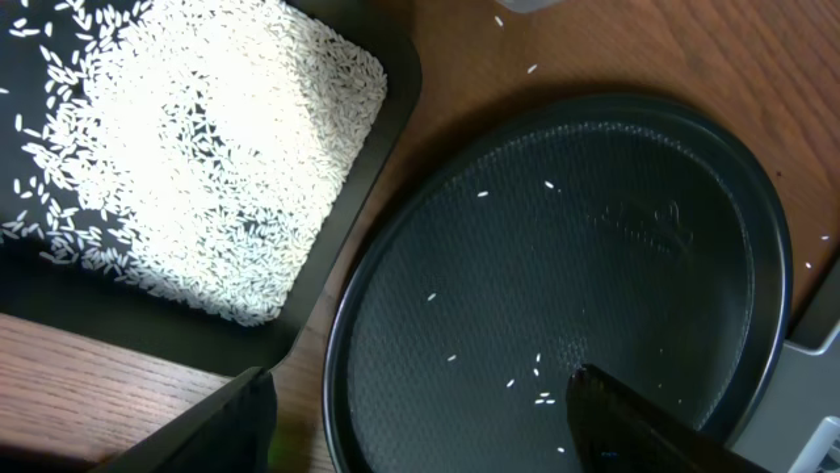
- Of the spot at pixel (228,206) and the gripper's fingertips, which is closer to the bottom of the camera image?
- the gripper's fingertips
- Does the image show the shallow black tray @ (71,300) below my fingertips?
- no
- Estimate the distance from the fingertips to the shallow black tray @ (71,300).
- 20.0 cm
